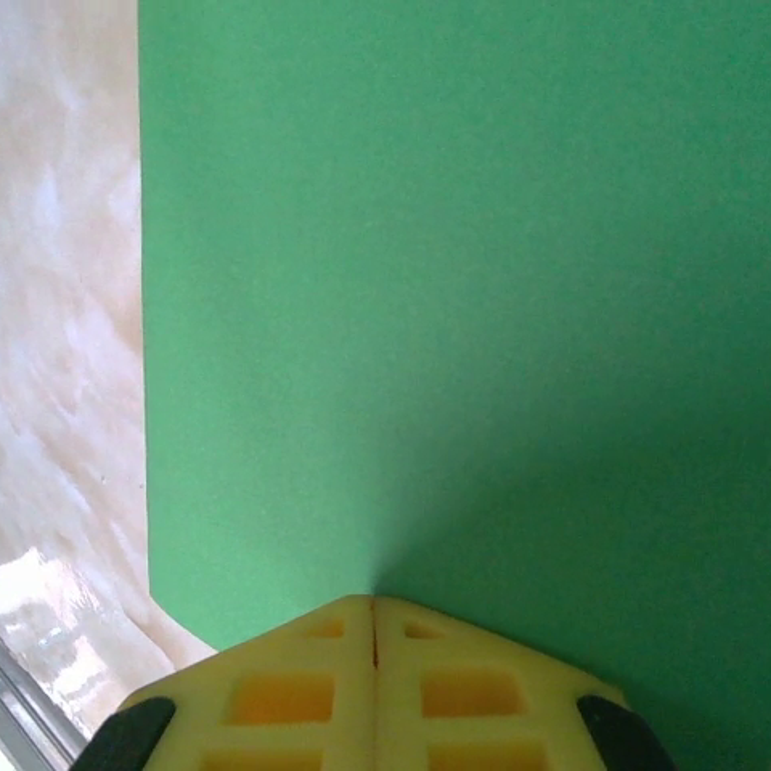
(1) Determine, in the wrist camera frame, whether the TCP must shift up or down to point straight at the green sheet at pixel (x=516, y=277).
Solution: up
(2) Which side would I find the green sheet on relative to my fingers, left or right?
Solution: right
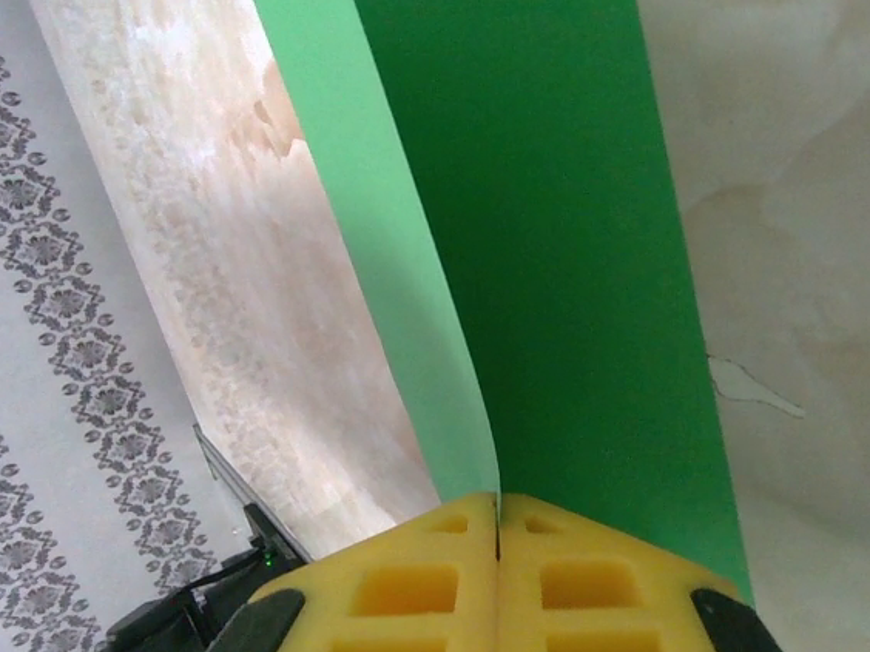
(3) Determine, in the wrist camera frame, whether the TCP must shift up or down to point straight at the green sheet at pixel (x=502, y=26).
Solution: up
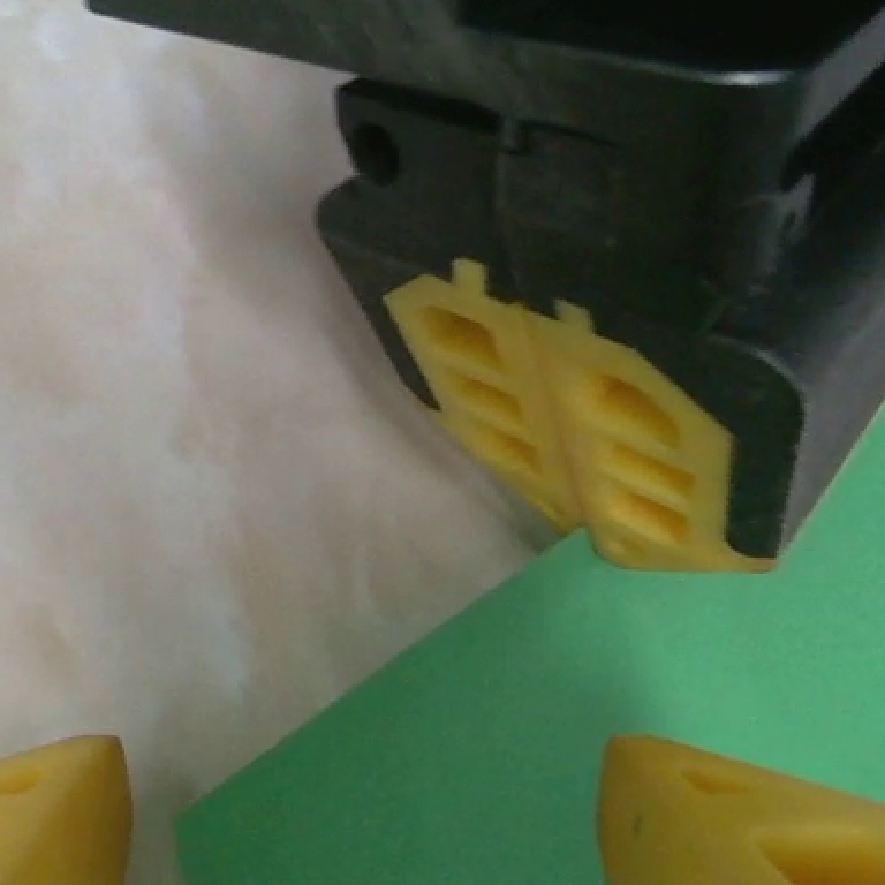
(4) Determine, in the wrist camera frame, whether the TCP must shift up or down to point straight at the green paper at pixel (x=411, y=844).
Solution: down
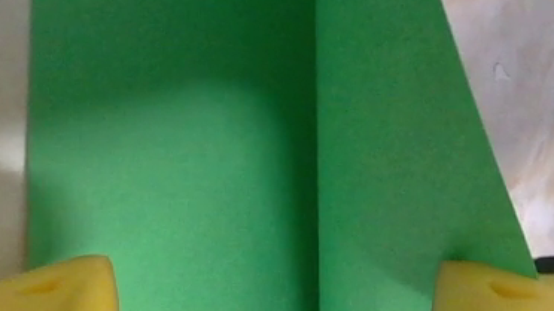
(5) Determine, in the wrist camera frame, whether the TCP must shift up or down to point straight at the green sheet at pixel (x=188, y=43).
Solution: up
